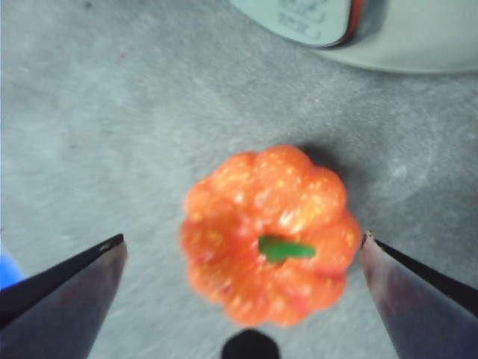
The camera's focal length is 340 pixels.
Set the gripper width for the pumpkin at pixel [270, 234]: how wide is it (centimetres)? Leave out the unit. 7.7
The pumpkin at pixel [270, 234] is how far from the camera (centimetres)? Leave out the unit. 14.1
